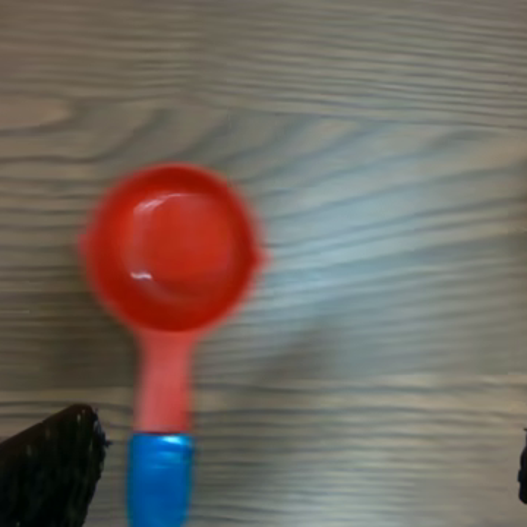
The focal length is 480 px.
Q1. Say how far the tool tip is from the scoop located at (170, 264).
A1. 12.3 centimetres

